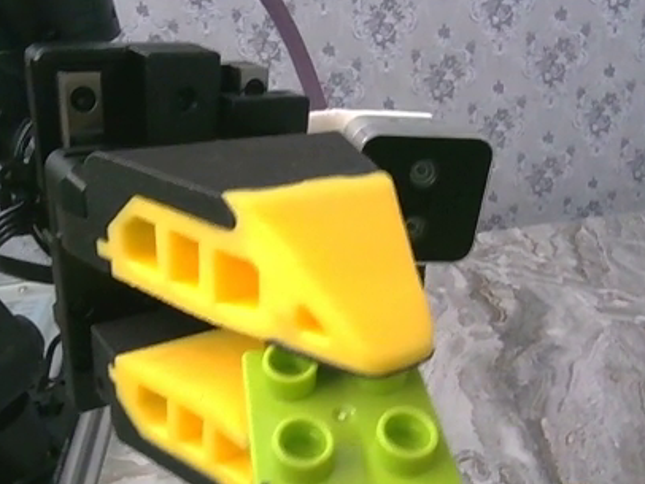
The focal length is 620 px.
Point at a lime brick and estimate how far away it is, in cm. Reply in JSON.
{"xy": [361, 481], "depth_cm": 9.3}
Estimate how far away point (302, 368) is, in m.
0.106
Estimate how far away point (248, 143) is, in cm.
13.3
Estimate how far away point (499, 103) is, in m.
0.662
